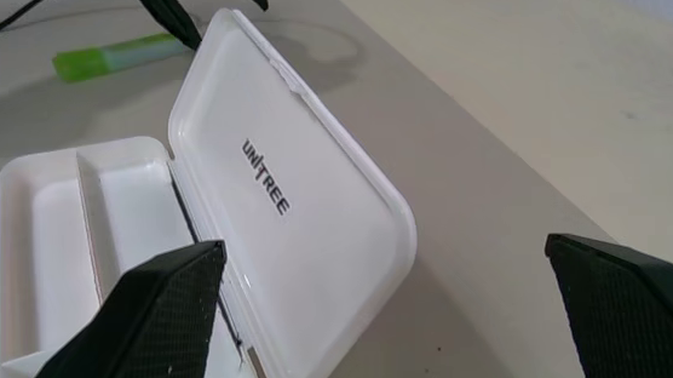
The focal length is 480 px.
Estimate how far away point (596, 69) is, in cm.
45.4
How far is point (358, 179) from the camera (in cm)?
15.9
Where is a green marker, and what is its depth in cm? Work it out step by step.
Position in the image: (79, 64)
Opposite edges: (56, 69), (183, 45)
Apparent span = √((183 − 56)² + (69 − 45)²) = 129 px
Real span ≈ 9.6 cm
Depth = focal length × real span ÷ apparent span = 480 × 9.6 ÷ 129 = 35.7 cm
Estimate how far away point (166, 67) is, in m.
0.38
